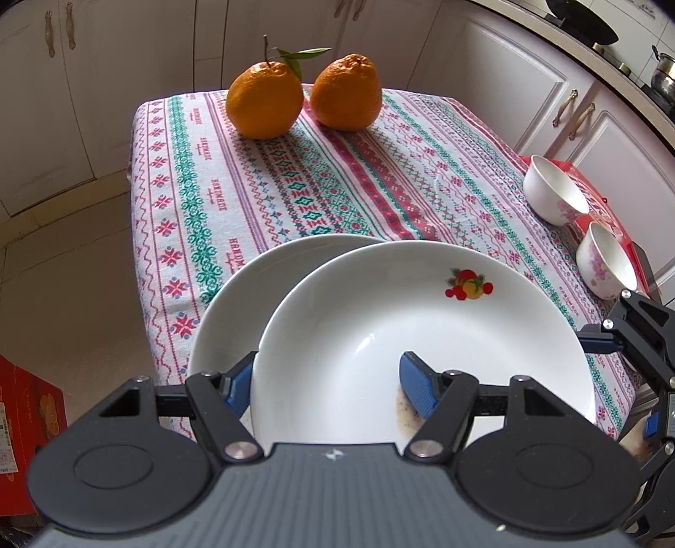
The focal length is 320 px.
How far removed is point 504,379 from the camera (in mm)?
155

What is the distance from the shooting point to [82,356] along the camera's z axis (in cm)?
61.2

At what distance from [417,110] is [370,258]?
382 millimetres

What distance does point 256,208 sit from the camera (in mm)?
242

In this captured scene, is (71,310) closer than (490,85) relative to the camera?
Yes

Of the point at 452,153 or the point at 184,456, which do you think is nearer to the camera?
the point at 184,456

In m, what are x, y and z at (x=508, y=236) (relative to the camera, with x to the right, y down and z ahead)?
(0.193, -0.053, 0.310)

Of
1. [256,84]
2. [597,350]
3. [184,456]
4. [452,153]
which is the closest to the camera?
[184,456]

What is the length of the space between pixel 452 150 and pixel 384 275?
306mm

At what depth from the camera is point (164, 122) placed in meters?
0.28

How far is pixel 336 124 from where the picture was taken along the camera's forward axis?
31.5 centimetres

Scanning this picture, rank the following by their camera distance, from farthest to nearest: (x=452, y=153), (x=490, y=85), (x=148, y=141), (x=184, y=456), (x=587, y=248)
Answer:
(x=490, y=85), (x=452, y=153), (x=587, y=248), (x=148, y=141), (x=184, y=456)

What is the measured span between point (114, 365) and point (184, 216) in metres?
0.65

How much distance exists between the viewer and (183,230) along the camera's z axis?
214 millimetres

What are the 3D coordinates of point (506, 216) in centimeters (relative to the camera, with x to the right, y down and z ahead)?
(20.5, -8.1, 33.1)

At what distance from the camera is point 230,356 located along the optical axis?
0.15 meters

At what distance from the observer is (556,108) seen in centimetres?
62.4

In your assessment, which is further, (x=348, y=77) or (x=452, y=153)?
(x=452, y=153)

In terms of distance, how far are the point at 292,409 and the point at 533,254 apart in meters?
0.32

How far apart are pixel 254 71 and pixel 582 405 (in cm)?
35.0

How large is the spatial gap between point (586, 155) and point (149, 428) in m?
1.01

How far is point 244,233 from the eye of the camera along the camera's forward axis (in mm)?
226

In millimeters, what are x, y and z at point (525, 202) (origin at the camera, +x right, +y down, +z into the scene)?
(264, -113, 367)
